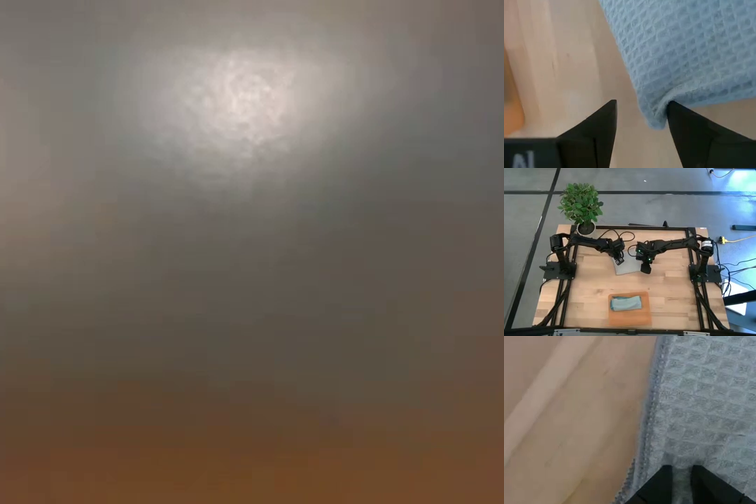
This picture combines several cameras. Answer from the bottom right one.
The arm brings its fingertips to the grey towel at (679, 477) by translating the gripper 0.2 cm to the left, 0.2 cm up and 0.2 cm back.
